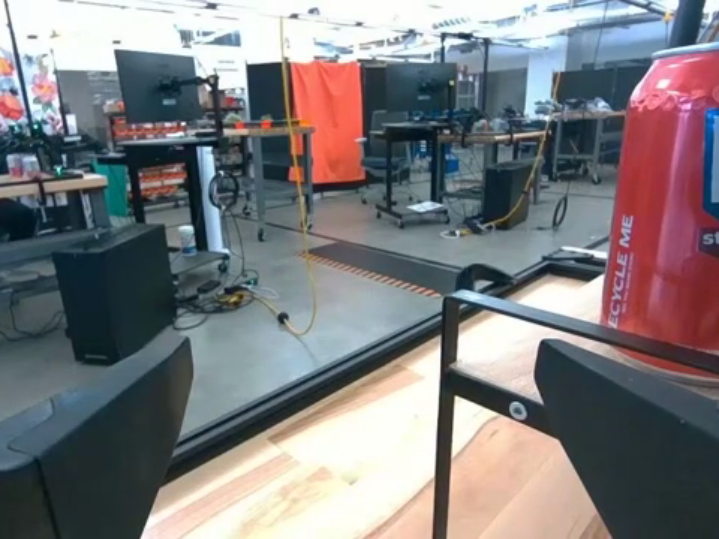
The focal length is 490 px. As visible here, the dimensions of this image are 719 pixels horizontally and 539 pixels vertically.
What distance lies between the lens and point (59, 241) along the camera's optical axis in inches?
93.93

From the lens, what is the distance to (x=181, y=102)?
10.522ft

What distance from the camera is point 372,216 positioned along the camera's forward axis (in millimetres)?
5274

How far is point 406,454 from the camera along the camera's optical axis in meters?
0.368

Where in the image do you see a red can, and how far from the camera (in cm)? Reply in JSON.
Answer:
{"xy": [716, 210], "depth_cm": 16.9}

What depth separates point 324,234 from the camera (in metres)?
4.611

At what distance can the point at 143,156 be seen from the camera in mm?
3216

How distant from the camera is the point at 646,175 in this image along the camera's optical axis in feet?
0.611

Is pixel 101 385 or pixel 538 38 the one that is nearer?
pixel 101 385

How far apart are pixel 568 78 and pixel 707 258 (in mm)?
6002

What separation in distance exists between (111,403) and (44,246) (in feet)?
9.253

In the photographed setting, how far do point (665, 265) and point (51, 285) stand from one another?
11.559ft

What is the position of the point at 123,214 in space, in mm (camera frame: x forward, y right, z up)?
(3467, -1753, 406)

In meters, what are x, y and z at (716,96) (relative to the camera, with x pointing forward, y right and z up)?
(0.164, 0.114, 0.056)

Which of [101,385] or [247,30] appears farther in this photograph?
[247,30]

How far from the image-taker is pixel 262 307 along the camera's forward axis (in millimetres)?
3003

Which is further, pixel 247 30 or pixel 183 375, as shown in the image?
pixel 247 30

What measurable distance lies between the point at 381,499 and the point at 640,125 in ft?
0.870
